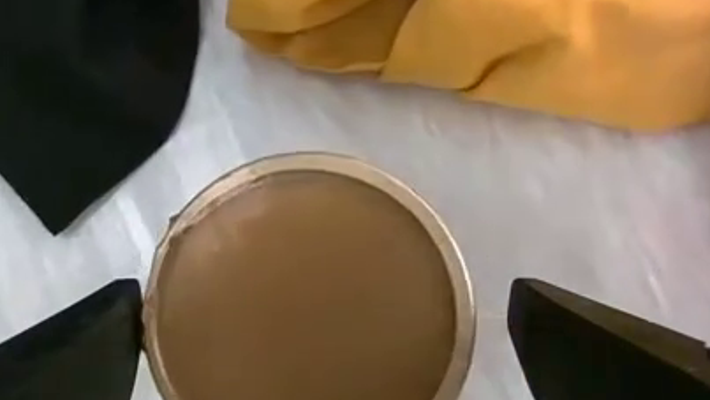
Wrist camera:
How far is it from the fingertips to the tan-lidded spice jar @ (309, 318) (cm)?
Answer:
around 0.8 cm
